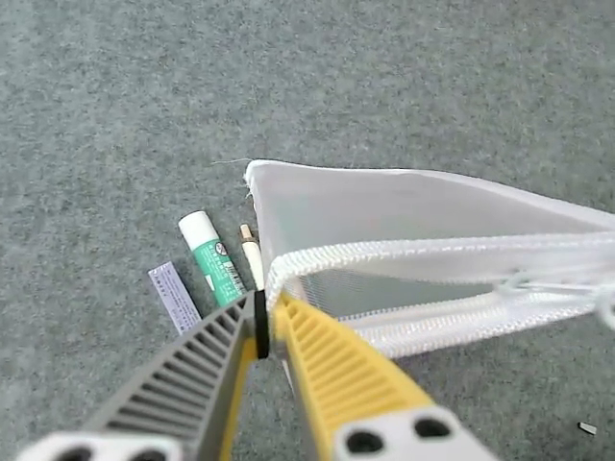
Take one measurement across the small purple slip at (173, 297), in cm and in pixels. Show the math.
Physical size ≈ 1.5 cm
Edges: (163, 303), (186, 291)
Apparent size = √((186 − 163)² + (303 − 291)²) = 26 px
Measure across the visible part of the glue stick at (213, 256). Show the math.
Physical size ≈ 1.9 cm
Edges: (198, 264), (224, 251)
Apparent size = √((224 − 198)² + (264 − 251)²) = 29 px
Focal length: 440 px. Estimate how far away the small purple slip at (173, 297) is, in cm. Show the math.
Depth = focal length × physical size ÷ apparent size = 440 × 1.5 ÷ 26 = 25.4 cm
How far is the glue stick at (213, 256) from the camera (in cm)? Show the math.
Depth = focal length × physical size ÷ apparent size = 440 × 1.9 ÷ 29 = 28.8 cm
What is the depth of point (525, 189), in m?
0.364
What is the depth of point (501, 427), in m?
0.301
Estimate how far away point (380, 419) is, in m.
0.074
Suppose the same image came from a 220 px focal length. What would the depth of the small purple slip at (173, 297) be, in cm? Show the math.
Depth = focal length × physical size ÷ apparent size = 220 × 1.5 ÷ 26 = 12.7 cm
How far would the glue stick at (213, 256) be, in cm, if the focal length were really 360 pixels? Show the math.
Depth = focal length × physical size ÷ apparent size = 360 × 1.9 ÷ 29 = 23.6 cm
